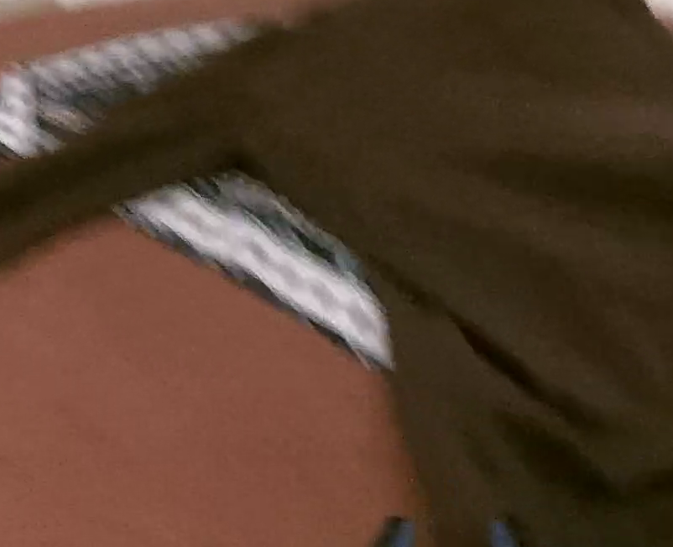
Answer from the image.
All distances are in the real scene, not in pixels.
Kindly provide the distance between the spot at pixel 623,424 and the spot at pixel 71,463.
0.247 m
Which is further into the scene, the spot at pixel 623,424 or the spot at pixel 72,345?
the spot at pixel 72,345
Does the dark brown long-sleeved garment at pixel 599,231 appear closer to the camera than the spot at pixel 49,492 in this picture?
no
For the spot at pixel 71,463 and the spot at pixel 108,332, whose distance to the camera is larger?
the spot at pixel 108,332
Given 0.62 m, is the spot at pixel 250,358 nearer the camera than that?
yes
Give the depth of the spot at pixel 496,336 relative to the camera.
0.277 m
